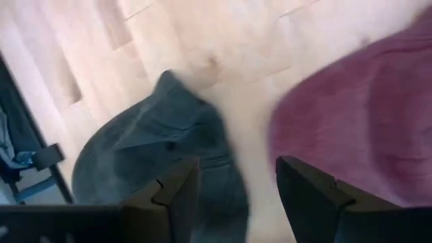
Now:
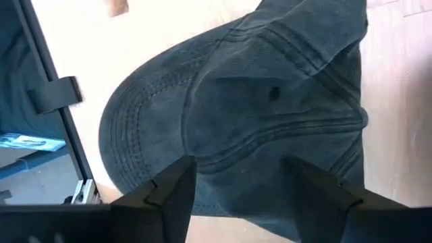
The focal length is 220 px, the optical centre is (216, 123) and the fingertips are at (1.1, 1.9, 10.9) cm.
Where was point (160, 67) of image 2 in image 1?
[103, 136]
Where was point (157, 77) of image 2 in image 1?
[101, 143]
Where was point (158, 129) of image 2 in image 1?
[103, 179]
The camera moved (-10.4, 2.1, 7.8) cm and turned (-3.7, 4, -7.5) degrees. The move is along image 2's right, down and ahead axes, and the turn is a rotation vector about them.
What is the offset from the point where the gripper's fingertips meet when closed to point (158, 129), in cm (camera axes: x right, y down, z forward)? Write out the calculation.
Same point in image 1: (103, 179)
Lens distortion: small
Without the rotation = (103, 179) rotated by (3.7, -4, 7.5) degrees = (79, 150)
Parallax in x = 79 - 158 = -79 px
Pixels from centre = 79 - 216 = -137 px
Depth = (focal length * move right - pixels from centre * move ahead) / parallax = (220 * (-10.4) - (-137) * 7.8) / (-79) = (-2288 - (-1068.6)) / (-79) = -1219.4 / (-79) = 15.4 cm
Right of the camera = (x - centre x) * depth / focal length = (158 - 216) * 15.4 / 220 = -4.1 cm
Down from the camera = (y - centre y) * depth / focal length = (129 - 123) * 15.4 / 220 = 0.4 cm
Offset = (right, down, depth) - fingertips = (-4.1, 0.4, 15.4) - (1.1, 1.9, 10.9) = (-5.2, -1.5, 4.5) cm
Between the fingers? no
